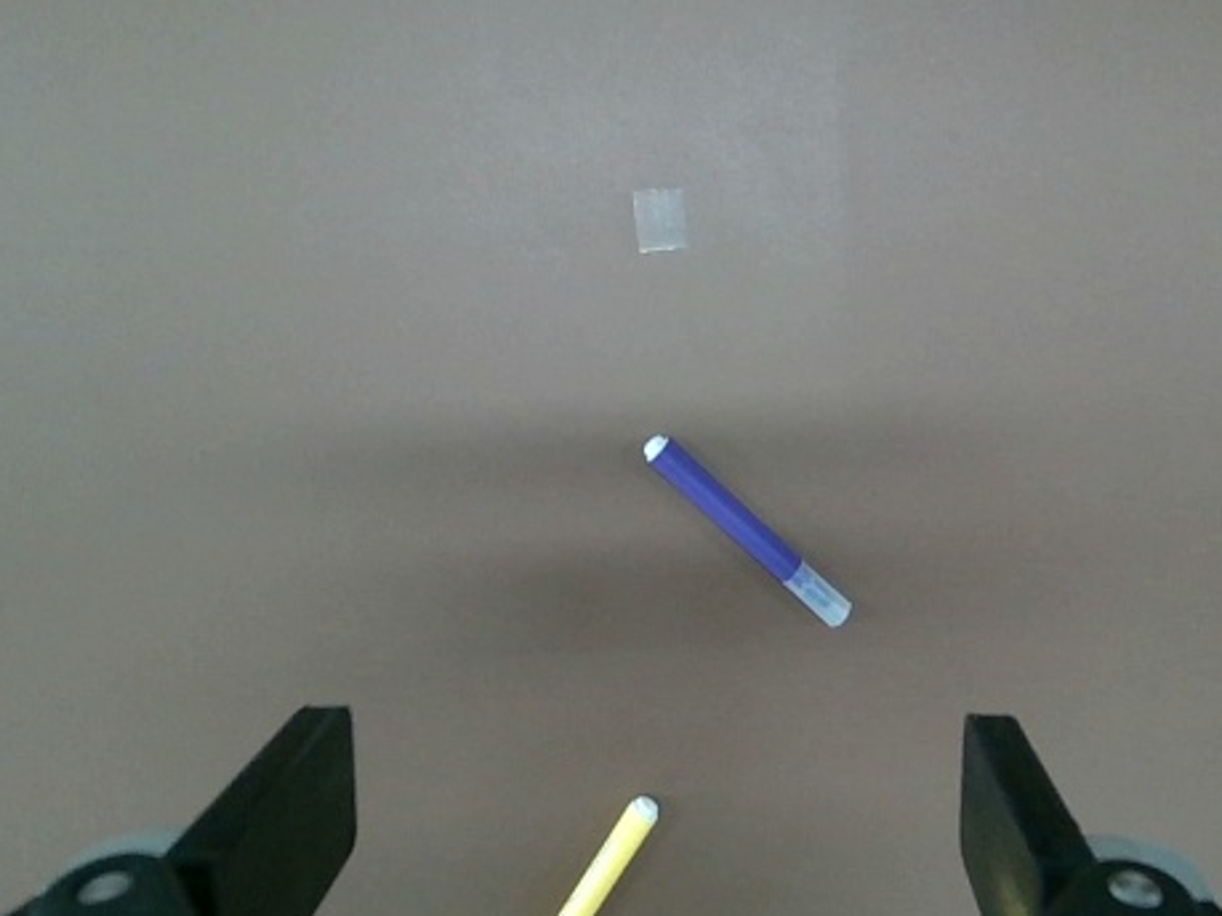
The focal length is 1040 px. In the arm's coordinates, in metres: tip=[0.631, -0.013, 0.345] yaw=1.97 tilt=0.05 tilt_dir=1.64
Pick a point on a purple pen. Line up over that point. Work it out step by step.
Purple pen: at (661, 454)
Spot straight below the gripper: (676, 400)
Error right in the image ≈ -0.009 m
Error up in the image ≈ -0.026 m
Image right, in the arm's axes = (cos(yaw), sin(yaw)) = (cos(1.97), sin(1.97)) = (-0.389, 0.921)
Image up, in the arm's axes = (-sin(yaw), cos(yaw)) = (-0.921, -0.389)
Move = error right * image right + error up * image up = -0.009 * (-0.389, 0.921) + (-0.026) * (-0.921, -0.389) = (0.027, 0.002) m
Goal = tip + move = (0.631, -0.013) + (0.027, 0.002) = (0.658, -0.011) m
Distance to move = sqrt(0.027^2 + 0.002^2) = 0.027 m
Lined up to begin with (within 0.02 m)? 0.027 >= 0.02, so no
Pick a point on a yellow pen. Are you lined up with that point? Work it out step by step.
Yellow pen: at (640, 816)
Spot straight below the gripper: (676, 400)
Error right in the image ≈ -0.023 m
Error up in the image ≈ -0.213 m
Image right, in the arm's axes = (cos(yaw), sin(yaw)) = (cos(1.97), sin(1.97)) = (-0.389, 0.921)
Image up, in the arm's axes = (-sin(yaw), cos(yaw)) = (-0.921, -0.389)
Move = error right * image right + error up * image up = -0.023 * (-0.389, 0.921) + (-0.213) * (-0.921, -0.389) = (0.205, 0.062) m
Goal = tip + move = (0.631, -0.013) + (0.205, 0.062) = (0.836, 0.049) m
Distance to move = sqrt(0.205^2 + 0.062^2) = 0.214 m
Lined up (within 0.02 m)? 0.214 >= 0.02, so no
